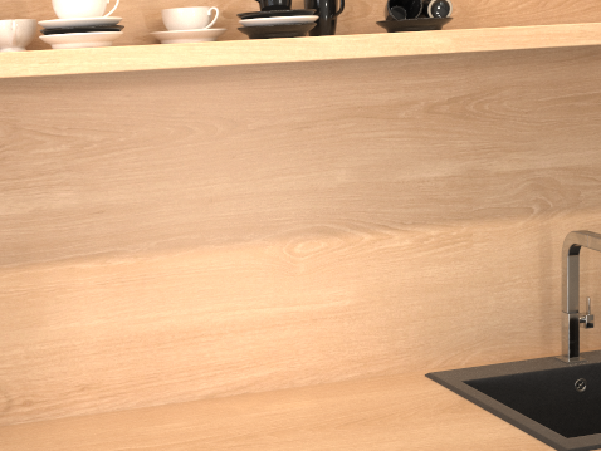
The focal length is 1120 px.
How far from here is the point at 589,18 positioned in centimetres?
243

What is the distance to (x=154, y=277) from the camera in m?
2.17

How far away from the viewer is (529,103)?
2.41m

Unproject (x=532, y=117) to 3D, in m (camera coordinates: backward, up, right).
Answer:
(-2.41, 0.23, 0.49)

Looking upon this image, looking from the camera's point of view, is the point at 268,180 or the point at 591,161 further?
the point at 591,161

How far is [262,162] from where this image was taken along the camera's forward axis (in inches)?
87.3

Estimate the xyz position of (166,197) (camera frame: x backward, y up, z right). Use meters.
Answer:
(-2.16, 0.05, -0.26)

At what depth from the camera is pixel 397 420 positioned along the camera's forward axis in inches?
81.8

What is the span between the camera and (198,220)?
2186 mm

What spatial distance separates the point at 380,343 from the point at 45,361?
700 millimetres

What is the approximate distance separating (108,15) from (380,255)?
2.57ft

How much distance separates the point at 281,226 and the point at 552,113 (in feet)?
2.12

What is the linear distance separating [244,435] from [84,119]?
66 centimetres

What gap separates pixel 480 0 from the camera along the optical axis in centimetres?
234

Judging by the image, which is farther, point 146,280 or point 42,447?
point 146,280

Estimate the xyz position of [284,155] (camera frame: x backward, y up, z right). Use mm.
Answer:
(-2231, 140, -32)

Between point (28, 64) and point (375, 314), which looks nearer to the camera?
point (28, 64)

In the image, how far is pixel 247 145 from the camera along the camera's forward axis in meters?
2.20

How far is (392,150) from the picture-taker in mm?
2311

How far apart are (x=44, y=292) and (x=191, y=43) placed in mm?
575

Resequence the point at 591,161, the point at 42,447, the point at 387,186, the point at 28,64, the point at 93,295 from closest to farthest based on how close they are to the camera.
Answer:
1. the point at 28,64
2. the point at 42,447
3. the point at 93,295
4. the point at 387,186
5. the point at 591,161

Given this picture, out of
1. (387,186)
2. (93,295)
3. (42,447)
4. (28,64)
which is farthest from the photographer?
(387,186)

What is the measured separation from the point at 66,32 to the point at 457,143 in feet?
2.96
